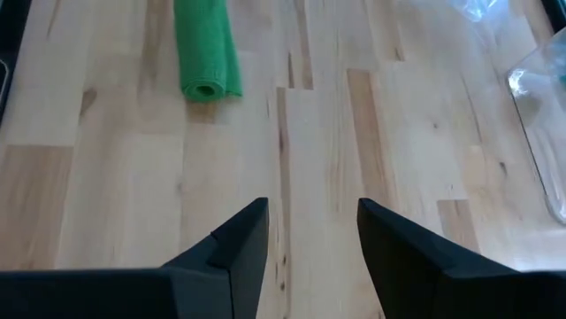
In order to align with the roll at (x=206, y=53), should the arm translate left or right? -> Left.
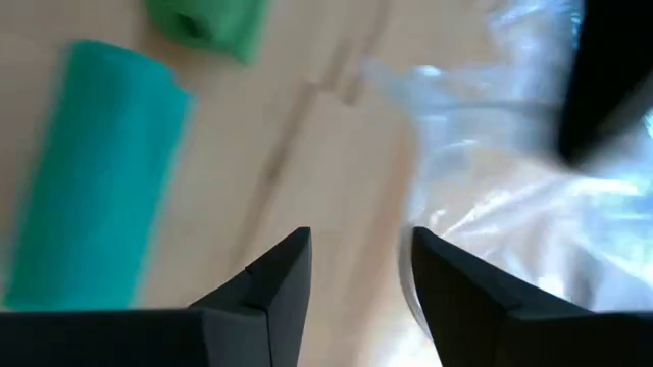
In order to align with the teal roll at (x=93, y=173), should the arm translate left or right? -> Left.
